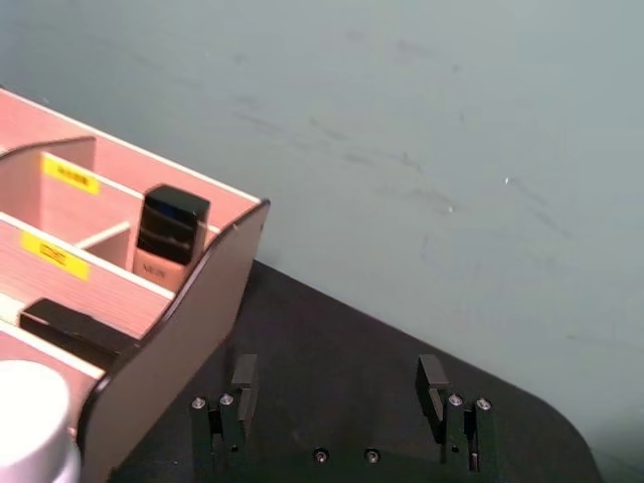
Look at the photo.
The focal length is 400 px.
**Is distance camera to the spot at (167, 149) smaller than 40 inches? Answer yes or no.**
Yes.

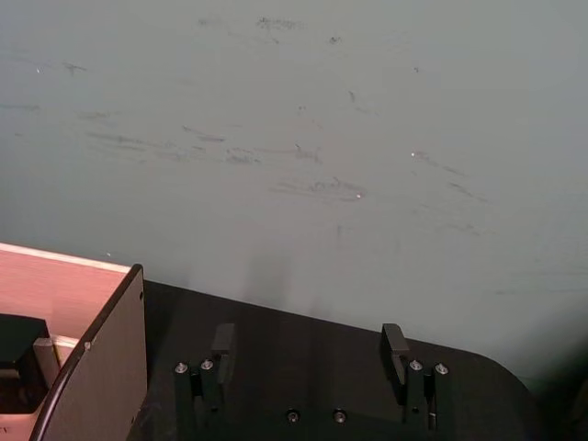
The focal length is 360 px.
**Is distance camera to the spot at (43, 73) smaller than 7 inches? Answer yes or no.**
No.

